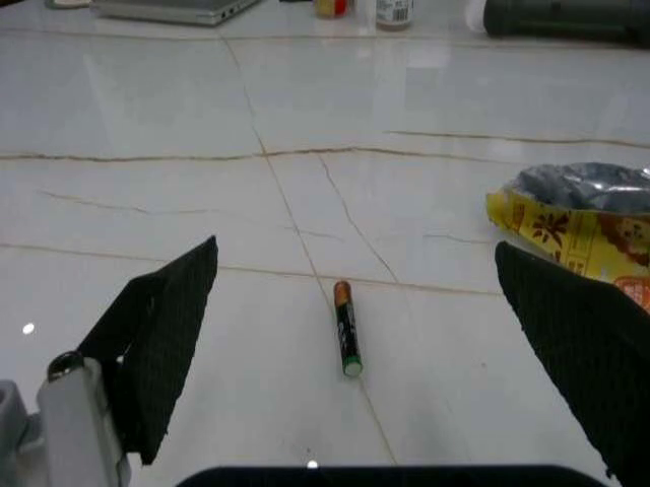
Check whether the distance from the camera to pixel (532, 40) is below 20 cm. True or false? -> false
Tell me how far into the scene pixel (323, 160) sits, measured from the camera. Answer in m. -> Close to 0.29 m.
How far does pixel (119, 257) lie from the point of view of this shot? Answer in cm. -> Estimated at 23 cm.
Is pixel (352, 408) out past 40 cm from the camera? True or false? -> false
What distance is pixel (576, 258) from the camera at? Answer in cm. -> 19 cm.
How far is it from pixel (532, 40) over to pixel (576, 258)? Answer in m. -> I'd say 0.36 m.
